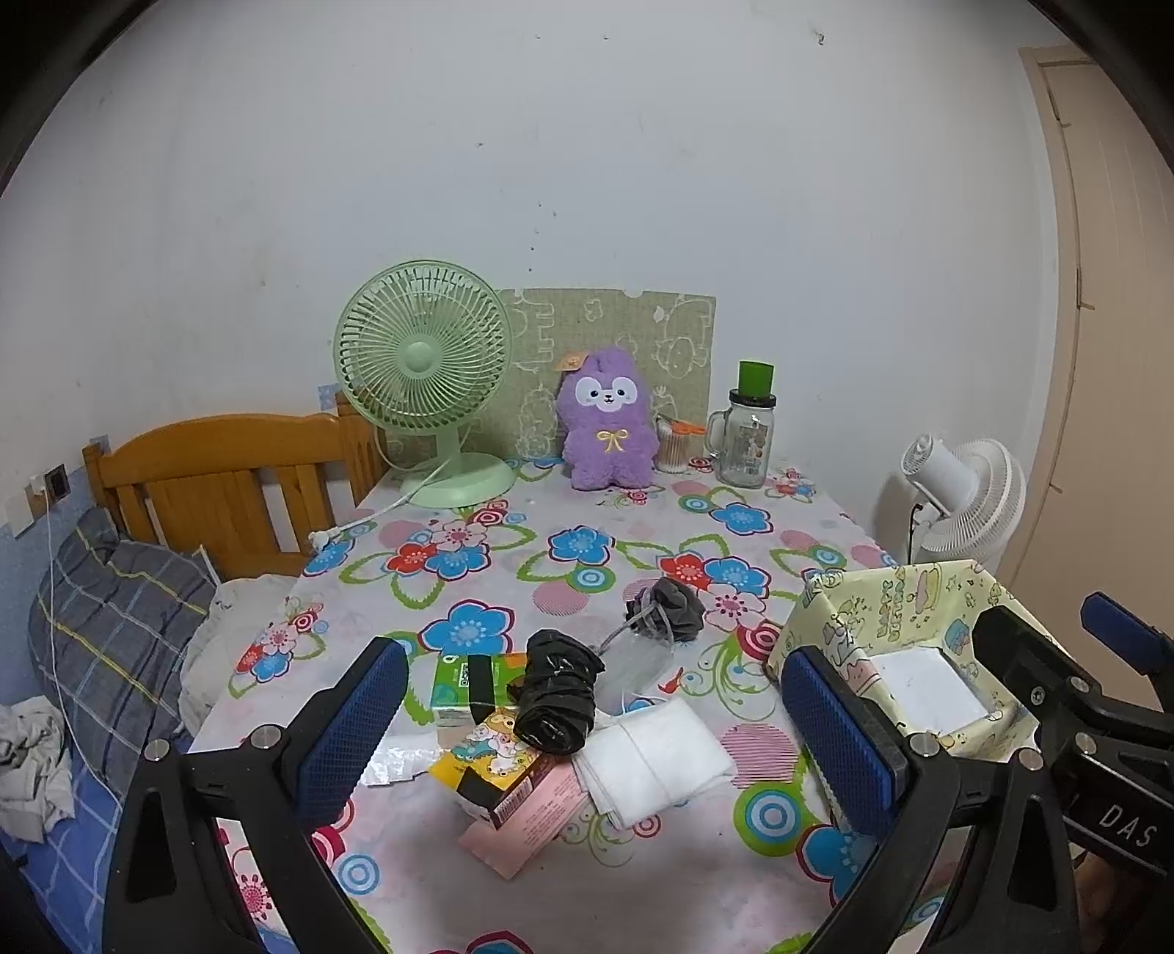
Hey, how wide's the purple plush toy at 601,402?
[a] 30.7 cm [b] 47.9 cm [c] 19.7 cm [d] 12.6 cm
[d] 12.6 cm
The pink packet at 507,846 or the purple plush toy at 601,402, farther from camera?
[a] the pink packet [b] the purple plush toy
[b] the purple plush toy
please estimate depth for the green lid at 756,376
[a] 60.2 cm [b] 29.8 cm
[a] 60.2 cm
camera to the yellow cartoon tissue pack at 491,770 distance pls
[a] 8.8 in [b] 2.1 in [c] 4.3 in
[a] 8.8 in
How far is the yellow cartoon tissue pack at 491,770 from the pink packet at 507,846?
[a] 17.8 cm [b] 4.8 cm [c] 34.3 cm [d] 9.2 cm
[b] 4.8 cm
